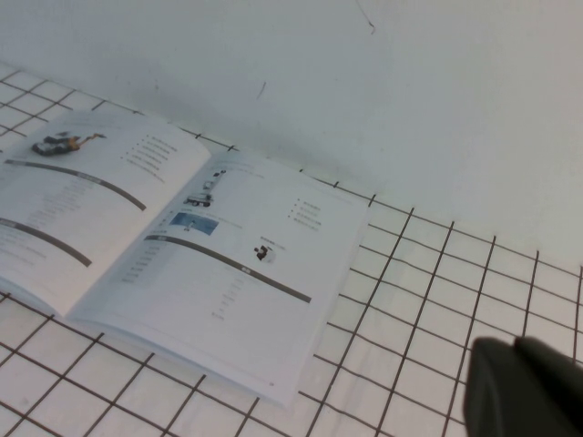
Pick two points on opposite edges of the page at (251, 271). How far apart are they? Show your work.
Real span ≈ 19.7 cm
Edge pixels: (152, 230), (330, 304)
Span in the image = √((330 - 152)² + (304 - 230)²) = 193 px
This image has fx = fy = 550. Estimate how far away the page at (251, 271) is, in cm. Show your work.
Distance = focal length × real span / span in the image = 550 × 19.7 / 193 = 56.1 cm
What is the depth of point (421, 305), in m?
0.56
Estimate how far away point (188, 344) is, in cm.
47.2
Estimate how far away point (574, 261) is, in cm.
63.3
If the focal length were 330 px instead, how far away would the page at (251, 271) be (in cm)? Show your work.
Distance = focal length × real span / span in the image = 330 × 19.7 / 193 = 33.7 cm
